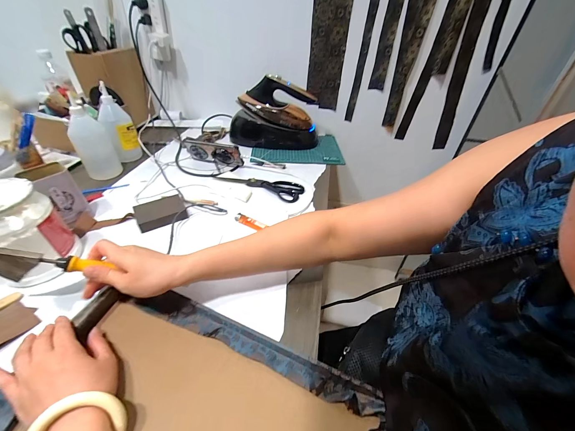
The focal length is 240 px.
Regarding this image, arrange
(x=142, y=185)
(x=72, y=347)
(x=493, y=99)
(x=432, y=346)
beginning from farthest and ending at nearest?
1. (x=493, y=99)
2. (x=142, y=185)
3. (x=72, y=347)
4. (x=432, y=346)

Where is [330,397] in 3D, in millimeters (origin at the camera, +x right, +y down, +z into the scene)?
(52, 222, 299)

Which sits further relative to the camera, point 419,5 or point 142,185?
point 419,5

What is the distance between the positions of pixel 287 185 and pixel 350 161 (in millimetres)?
467

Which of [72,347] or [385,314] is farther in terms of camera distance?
[385,314]

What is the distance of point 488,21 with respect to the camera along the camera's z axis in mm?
695

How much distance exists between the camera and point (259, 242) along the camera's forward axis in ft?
1.159

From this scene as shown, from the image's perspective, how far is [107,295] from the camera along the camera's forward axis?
365mm

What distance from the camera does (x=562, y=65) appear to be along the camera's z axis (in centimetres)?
69.8

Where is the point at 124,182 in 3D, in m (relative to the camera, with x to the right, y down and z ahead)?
(-0.422, -0.086, 0.632)

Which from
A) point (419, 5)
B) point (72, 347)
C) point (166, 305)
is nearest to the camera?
point (72, 347)

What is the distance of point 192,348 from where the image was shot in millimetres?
335

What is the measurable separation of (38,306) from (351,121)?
0.959 m

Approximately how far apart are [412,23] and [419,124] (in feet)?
1.016

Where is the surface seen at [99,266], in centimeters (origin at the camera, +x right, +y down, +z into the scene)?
(-24.7, 6.8, 32.3)

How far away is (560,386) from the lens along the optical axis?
12.3 cm

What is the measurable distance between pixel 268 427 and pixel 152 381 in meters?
0.154

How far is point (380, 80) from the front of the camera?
2.723 ft

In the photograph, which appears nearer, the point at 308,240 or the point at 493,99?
the point at 308,240

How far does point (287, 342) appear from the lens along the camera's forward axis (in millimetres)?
353

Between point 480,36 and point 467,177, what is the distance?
2.618 ft

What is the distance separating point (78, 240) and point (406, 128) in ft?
3.347

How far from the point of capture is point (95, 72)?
764mm
